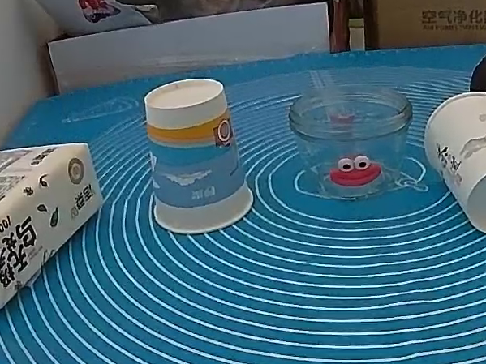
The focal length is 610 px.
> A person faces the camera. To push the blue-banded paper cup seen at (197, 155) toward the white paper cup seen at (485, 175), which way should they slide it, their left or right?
Left.
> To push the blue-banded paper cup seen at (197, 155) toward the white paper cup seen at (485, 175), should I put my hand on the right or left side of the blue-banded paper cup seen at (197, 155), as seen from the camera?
Left.
